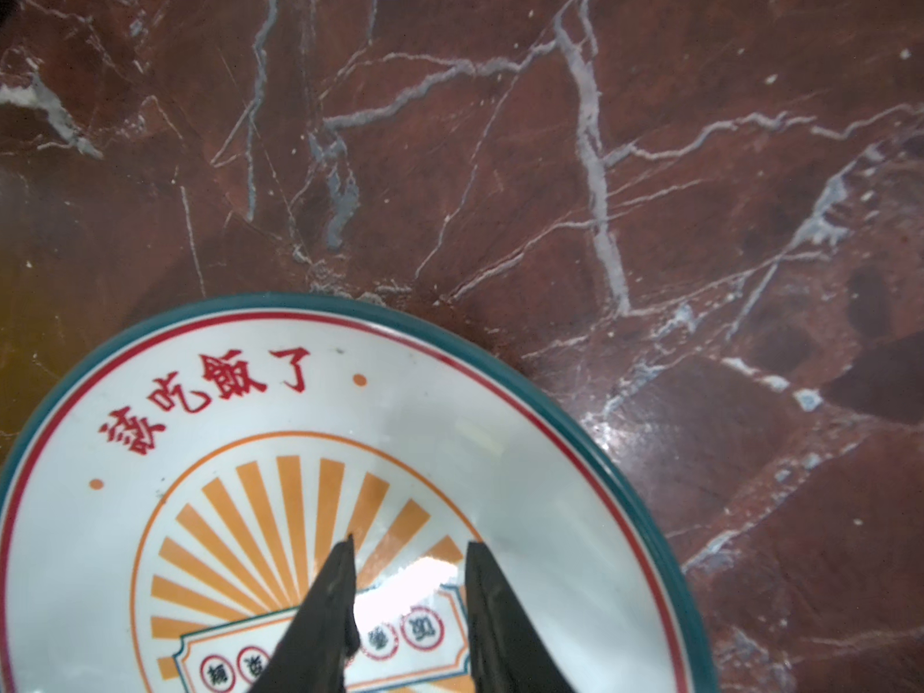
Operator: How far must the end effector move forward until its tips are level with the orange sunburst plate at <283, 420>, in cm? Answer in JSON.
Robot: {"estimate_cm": 2.8}
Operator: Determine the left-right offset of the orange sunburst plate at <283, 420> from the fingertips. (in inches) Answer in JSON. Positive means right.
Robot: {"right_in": -1.3}
